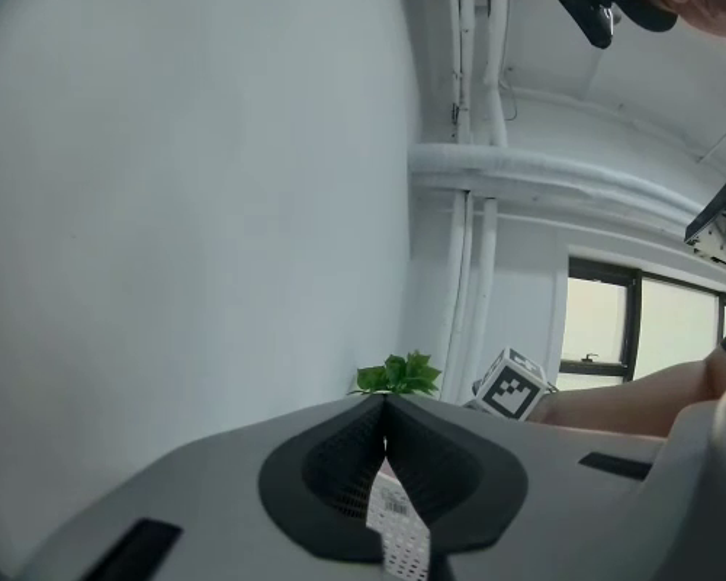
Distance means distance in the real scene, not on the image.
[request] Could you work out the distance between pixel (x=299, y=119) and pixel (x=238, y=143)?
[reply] 5.9 in
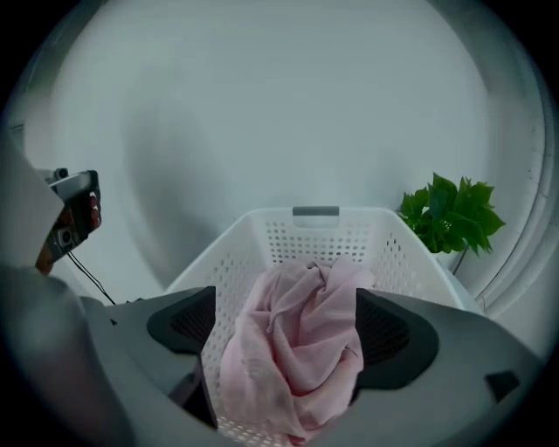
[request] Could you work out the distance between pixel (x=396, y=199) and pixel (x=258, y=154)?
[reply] 17.4 in
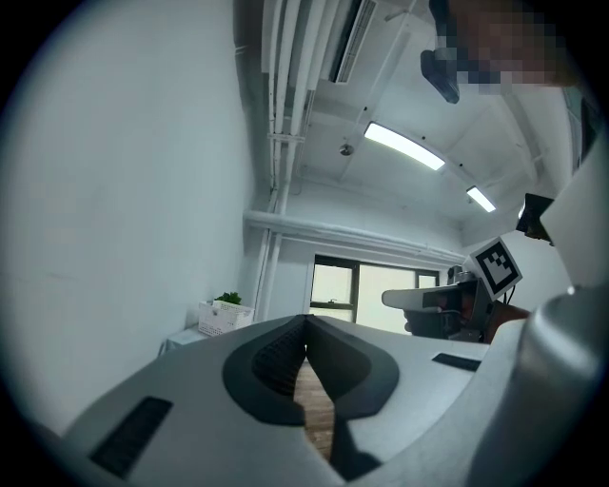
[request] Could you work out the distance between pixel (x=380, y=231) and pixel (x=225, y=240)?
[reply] 101.4 in
